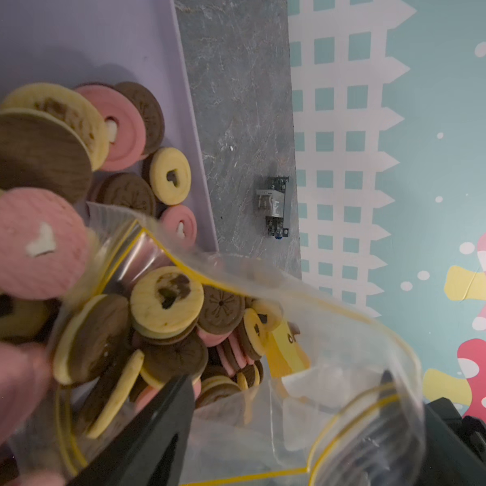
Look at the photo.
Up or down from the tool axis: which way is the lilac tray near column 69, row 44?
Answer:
up
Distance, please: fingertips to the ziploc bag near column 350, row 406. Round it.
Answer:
roughly 2 centimetres
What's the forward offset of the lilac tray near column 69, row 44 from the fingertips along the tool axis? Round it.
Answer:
roughly 7 centimetres
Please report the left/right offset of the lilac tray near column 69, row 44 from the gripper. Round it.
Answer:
left: 8 centimetres
